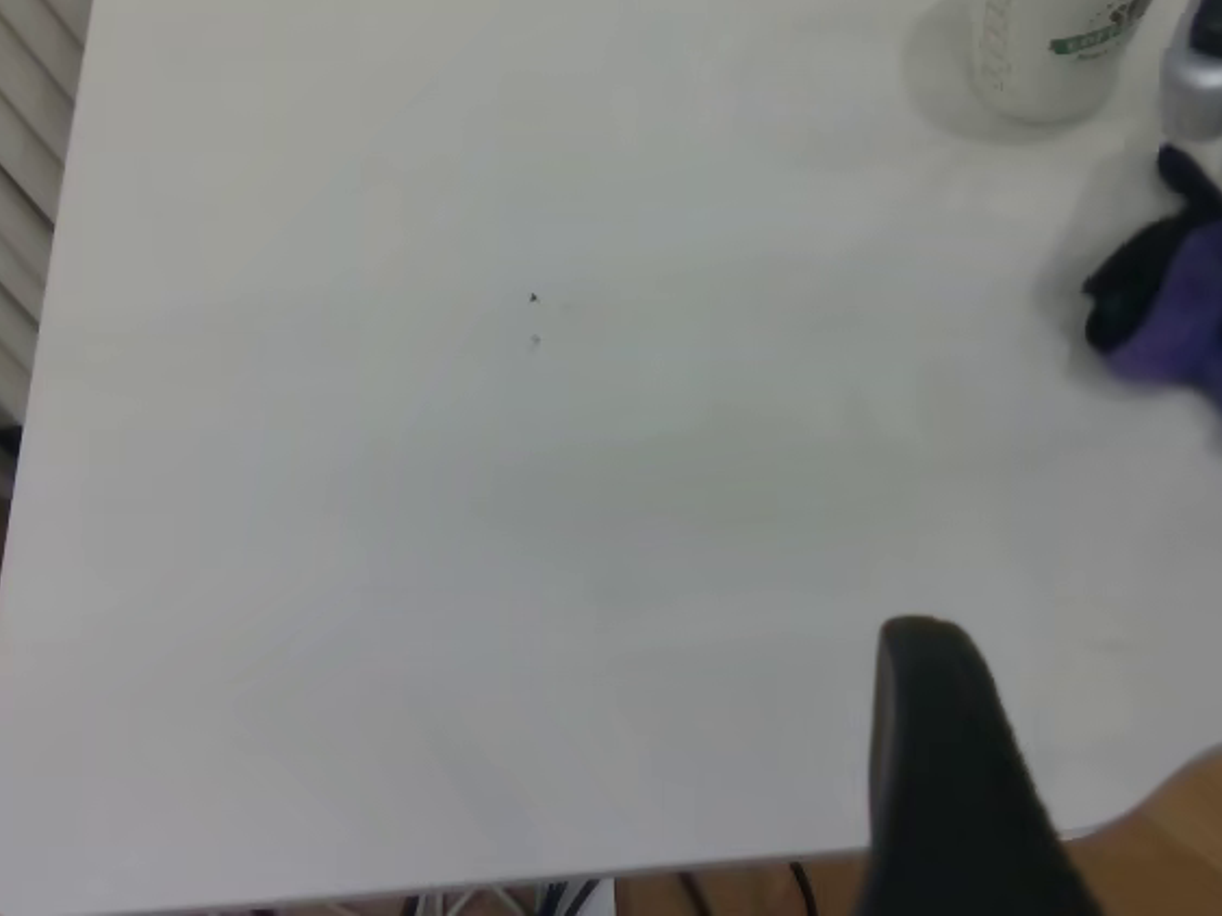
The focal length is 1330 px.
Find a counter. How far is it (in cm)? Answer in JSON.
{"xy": [489, 526], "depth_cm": 50.9}
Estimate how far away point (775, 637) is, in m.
0.480
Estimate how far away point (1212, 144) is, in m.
0.558
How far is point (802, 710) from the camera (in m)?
0.467
